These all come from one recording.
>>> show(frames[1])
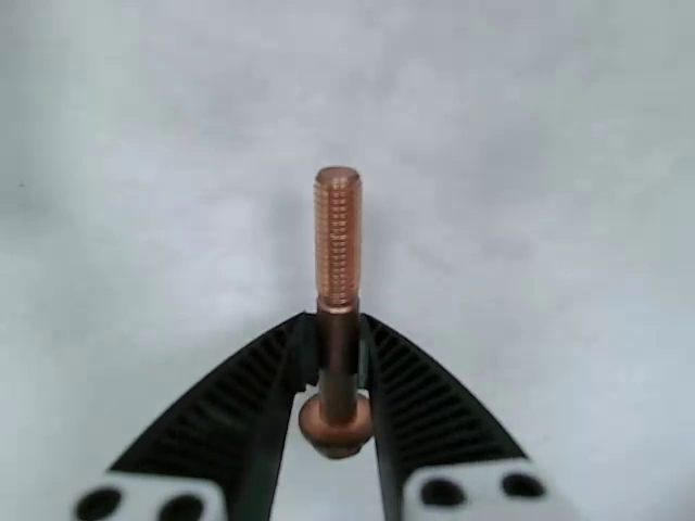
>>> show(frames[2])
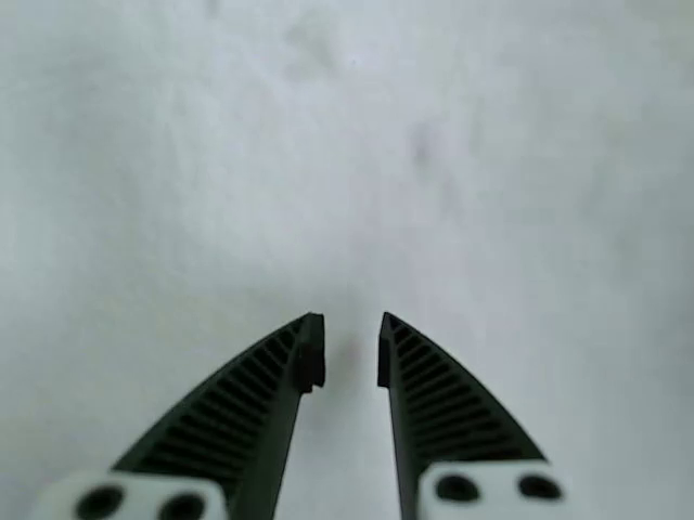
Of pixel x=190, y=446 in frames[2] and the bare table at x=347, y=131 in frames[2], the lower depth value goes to pixel x=190, y=446 in frames[2].
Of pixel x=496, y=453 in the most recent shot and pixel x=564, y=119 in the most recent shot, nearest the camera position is pixel x=496, y=453 in the most recent shot.
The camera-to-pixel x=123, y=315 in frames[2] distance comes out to 0.156m.
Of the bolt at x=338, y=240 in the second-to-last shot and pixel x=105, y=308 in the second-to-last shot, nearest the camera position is the bolt at x=338, y=240 in the second-to-last shot.
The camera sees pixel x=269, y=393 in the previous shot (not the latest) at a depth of 0.103m.
